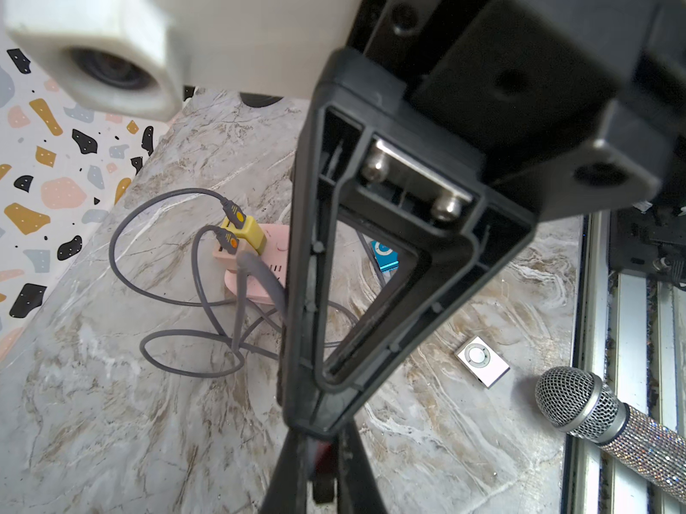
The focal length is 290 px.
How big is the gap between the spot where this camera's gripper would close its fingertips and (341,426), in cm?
1.9

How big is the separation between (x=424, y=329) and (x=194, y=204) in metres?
0.486

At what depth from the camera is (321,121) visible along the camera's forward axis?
0.062 m

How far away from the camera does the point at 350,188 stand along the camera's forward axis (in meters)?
0.070

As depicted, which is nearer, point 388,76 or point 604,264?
point 388,76

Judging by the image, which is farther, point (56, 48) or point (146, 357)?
point (146, 357)

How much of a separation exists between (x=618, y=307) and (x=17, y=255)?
0.805 meters

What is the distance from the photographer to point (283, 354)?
8.1cm

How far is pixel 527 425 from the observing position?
274 mm

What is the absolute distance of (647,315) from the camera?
0.306m

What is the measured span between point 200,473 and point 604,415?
0.366m

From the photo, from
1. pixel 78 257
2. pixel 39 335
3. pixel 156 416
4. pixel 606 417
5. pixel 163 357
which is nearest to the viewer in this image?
pixel 606 417

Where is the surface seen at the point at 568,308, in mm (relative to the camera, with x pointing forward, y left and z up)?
(318, -230, -51)

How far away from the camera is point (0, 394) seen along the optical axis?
1.175ft

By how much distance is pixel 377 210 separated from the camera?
75 millimetres

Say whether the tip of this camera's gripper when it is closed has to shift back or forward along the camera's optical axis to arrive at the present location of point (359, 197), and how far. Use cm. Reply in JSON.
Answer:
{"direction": "back", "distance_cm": 2.1}

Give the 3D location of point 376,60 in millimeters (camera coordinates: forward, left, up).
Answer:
(66, -7, 40)

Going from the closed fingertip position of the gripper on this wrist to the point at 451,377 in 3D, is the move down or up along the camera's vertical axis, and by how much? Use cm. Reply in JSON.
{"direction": "down", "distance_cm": 6.1}

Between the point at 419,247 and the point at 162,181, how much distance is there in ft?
1.872

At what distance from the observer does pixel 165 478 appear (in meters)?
0.285

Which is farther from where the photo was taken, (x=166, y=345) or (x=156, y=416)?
(x=166, y=345)

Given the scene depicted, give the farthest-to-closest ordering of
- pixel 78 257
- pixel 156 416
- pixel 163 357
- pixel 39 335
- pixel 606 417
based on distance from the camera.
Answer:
pixel 78 257 → pixel 39 335 → pixel 163 357 → pixel 156 416 → pixel 606 417

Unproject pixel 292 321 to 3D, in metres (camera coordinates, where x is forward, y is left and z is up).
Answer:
(0.074, 0.014, -0.016)

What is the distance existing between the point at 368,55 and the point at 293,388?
3.06 inches

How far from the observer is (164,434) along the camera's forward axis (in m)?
0.305

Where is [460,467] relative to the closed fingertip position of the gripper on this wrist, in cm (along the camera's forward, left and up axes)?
(17.1, -11.2, -12.4)

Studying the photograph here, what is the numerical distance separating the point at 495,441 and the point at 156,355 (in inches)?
15.46
